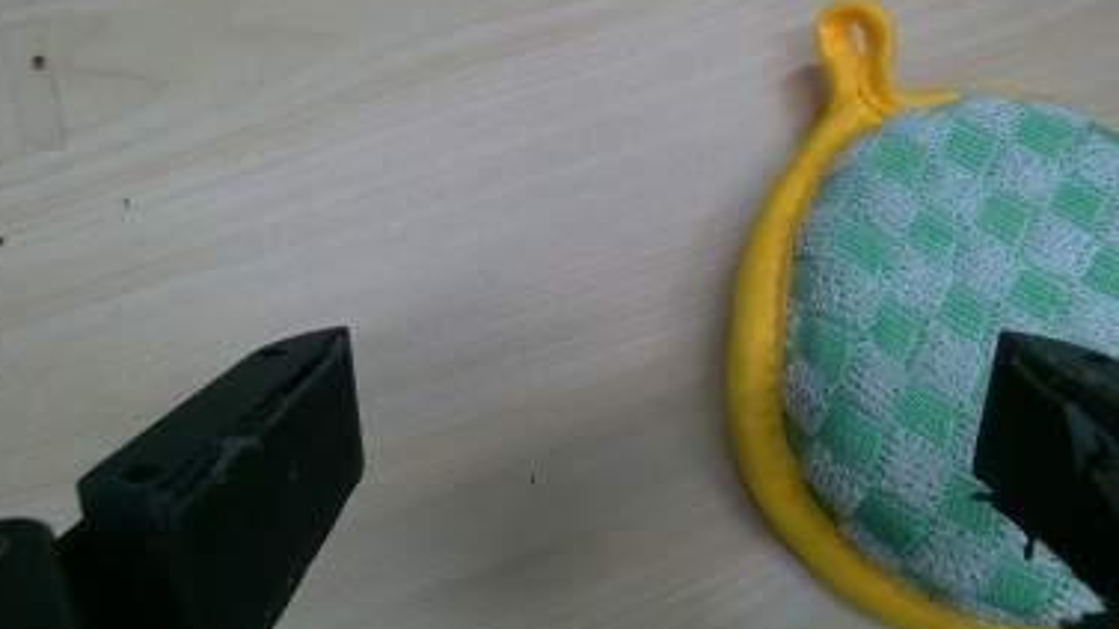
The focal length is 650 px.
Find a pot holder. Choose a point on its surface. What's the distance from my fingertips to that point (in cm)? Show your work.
Where the fingertips would meet: at (663, 360), depth ≈ 11.4 cm
Pot holder: at (969, 221), depth ≈ 14.3 cm
Forward = object depth − fingertip depth = 14.3 − 11.4 = 2.9 cm
Right of the fingertips ≈ 7.1 cm
Down from the fingertips ≈ -2.9 cm
Total distance = √(forward² + right² + down²) = √(2.9² + 7.1² + (-2.9)²) = 8.2 cm
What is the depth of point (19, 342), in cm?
13.8
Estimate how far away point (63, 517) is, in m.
0.132
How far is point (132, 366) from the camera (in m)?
0.139
